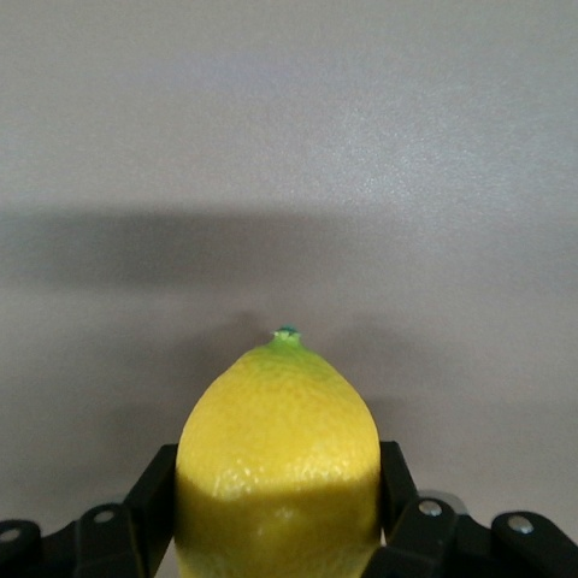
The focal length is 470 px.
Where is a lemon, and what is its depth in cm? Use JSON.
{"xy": [277, 475], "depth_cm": 11.2}
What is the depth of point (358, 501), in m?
0.119
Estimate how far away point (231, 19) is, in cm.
16.6
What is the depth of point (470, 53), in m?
0.169
